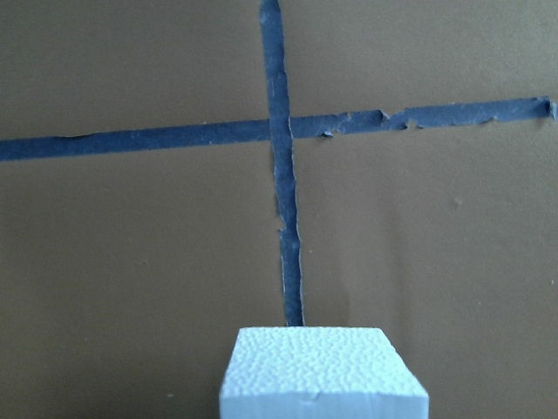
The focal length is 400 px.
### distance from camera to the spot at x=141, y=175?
189 mm

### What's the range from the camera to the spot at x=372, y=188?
190 mm

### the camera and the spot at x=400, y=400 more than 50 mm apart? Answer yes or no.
yes

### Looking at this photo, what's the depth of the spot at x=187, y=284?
192 mm

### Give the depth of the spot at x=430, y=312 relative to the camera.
193 mm

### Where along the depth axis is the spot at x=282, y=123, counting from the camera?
188 mm

